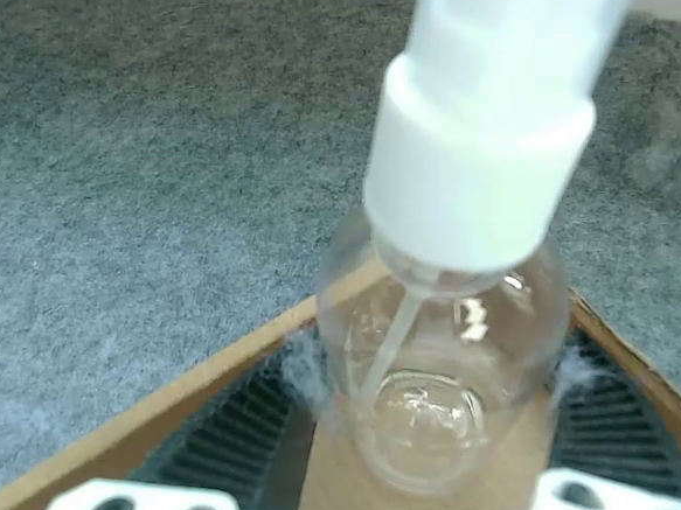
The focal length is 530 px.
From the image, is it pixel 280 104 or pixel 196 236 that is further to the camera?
pixel 280 104

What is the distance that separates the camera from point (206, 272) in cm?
19.4

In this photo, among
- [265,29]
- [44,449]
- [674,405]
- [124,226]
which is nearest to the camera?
[674,405]

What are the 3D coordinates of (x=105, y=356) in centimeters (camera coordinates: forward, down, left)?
(18.0, 3.5, 8.0)

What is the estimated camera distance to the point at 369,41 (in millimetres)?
254

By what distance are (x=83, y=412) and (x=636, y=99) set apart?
239mm

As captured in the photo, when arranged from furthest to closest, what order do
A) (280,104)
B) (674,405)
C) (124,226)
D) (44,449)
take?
(280,104)
(124,226)
(44,449)
(674,405)

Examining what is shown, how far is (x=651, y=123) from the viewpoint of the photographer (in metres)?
0.210

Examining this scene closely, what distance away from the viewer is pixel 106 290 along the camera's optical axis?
19.4 centimetres

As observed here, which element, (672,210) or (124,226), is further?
(124,226)

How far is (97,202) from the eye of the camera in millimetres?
217

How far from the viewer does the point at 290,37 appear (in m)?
0.261

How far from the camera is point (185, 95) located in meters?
0.247

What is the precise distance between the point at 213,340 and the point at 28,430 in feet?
0.207

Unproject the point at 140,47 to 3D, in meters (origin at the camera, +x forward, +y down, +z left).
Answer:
(0.269, -0.104, 0.100)

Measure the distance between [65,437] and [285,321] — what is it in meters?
0.089

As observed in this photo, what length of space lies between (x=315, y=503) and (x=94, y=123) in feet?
0.629

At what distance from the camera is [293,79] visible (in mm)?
245

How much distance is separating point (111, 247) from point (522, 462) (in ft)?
0.532

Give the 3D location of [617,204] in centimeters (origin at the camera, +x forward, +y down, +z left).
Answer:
(19.2, -1.8, -10.1)

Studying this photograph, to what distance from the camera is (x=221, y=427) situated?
9.7 centimetres

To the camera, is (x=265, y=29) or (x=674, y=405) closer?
(x=674, y=405)
